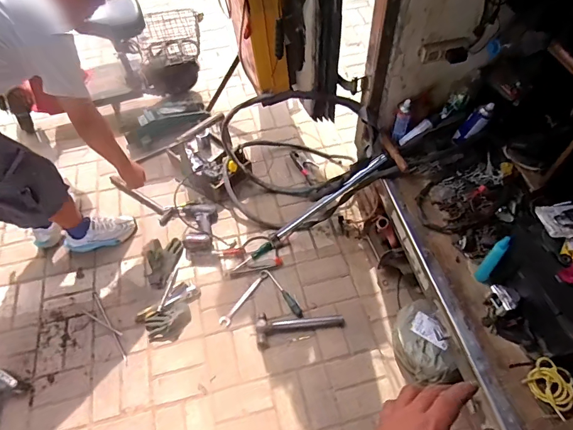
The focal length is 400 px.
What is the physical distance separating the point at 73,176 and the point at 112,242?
0.470m

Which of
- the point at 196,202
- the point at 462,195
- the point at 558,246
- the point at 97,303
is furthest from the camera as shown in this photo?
the point at 196,202

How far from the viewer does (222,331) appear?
4.713 feet

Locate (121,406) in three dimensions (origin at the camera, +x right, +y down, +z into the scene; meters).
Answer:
(-0.544, 0.631, 1.311)

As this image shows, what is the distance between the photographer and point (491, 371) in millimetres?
1049

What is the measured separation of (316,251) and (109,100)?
1260mm

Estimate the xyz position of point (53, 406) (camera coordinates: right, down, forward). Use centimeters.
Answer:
(-77.0, 63.3, 131.5)

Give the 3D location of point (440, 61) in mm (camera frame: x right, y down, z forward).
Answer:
(509, -504, 1310)

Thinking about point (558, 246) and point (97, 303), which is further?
point (97, 303)

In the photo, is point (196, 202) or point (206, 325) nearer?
point (206, 325)

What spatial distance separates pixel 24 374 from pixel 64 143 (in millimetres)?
1070

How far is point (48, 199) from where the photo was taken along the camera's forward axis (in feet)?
4.231

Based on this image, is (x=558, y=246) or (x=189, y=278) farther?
(x=189, y=278)

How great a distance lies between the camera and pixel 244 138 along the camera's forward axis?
197.5cm

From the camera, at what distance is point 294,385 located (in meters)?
1.328

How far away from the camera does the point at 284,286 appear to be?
153.3 centimetres

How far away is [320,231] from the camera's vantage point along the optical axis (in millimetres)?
1676

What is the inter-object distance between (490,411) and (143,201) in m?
1.480

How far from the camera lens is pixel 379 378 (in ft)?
4.352

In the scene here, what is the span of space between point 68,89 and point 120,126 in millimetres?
854

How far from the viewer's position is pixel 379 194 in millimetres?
1517

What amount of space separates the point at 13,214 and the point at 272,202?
949mm

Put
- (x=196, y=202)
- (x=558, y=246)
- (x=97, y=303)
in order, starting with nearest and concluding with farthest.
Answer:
(x=558, y=246)
(x=97, y=303)
(x=196, y=202)
